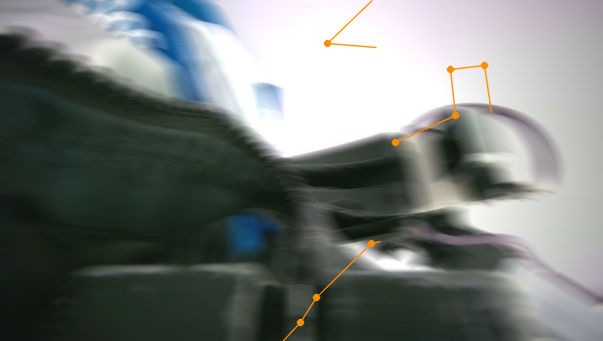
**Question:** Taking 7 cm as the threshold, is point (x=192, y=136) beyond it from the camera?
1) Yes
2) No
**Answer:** 1

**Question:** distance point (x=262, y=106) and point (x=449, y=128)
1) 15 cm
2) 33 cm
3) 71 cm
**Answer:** 2

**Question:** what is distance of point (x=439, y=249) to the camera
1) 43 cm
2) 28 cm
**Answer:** 2

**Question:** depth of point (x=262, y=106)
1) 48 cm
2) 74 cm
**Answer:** 1

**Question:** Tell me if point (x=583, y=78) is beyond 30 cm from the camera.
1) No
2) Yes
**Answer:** 2

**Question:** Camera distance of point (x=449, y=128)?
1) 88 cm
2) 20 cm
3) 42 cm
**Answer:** 2

